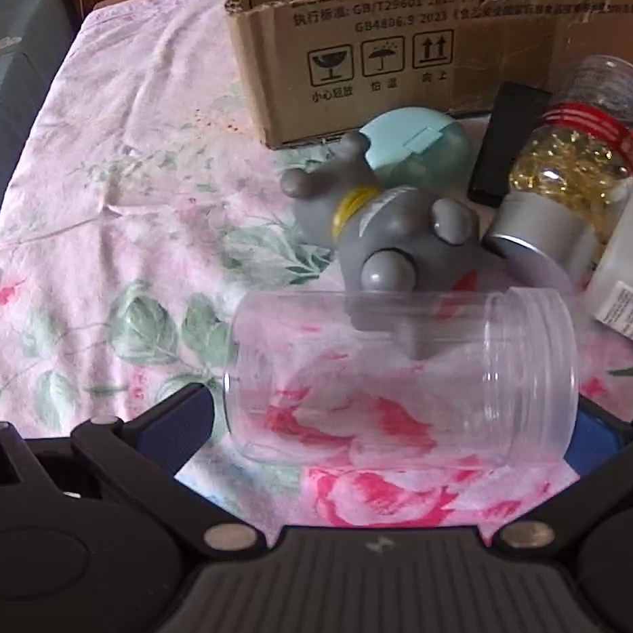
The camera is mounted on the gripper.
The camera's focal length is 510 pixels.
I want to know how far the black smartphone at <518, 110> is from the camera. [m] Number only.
0.225
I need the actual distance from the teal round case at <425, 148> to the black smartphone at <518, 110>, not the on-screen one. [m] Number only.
0.055
